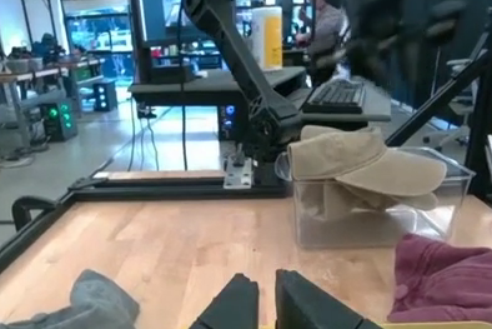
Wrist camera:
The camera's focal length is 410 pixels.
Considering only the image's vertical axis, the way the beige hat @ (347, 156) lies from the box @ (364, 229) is up.
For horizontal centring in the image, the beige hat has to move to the left.
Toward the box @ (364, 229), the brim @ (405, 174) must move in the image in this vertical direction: down.
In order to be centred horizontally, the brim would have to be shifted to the left.
